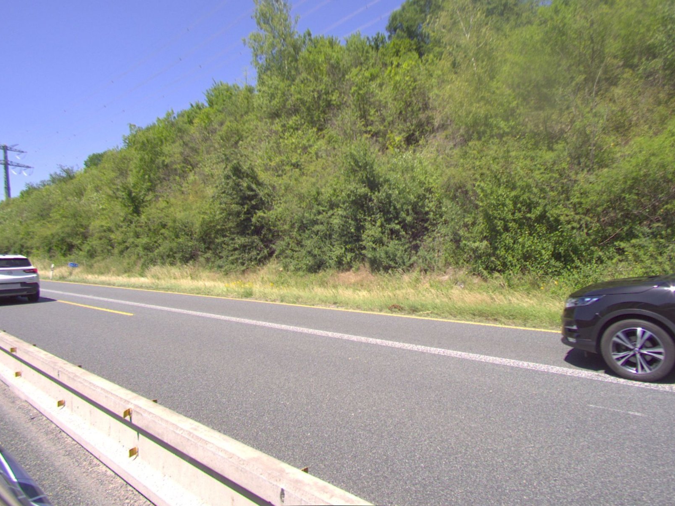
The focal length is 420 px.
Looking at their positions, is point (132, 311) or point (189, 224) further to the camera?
point (189, 224)

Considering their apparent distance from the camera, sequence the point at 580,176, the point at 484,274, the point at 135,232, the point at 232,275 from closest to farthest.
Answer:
1. the point at 580,176
2. the point at 484,274
3. the point at 232,275
4. the point at 135,232

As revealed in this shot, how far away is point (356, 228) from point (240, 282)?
576 cm

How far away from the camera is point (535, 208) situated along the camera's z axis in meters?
11.7

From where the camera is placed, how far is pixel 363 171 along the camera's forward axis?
15.5m

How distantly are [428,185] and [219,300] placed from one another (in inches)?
328

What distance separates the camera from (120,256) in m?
29.9

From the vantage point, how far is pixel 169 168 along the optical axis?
3481 cm

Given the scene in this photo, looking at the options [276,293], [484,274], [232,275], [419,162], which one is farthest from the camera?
[232,275]

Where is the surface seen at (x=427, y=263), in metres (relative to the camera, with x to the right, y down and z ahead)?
(2.99, 0.35, 13.93)

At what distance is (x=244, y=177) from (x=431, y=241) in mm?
10102

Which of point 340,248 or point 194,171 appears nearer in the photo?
point 340,248

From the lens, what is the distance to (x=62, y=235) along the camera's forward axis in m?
35.6

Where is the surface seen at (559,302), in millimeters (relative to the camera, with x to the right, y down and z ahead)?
(5122, 1113, 9723)

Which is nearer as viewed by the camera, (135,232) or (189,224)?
(189,224)

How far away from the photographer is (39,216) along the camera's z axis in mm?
49430

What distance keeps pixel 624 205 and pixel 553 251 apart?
6.93 feet

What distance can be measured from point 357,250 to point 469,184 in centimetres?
491

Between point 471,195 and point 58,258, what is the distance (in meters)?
38.6

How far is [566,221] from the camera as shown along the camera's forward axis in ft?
34.0

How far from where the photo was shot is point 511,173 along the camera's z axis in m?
12.1

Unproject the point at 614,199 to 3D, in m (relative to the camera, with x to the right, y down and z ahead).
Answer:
(6.98, -1.31, 10.62)

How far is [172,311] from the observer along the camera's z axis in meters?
11.5
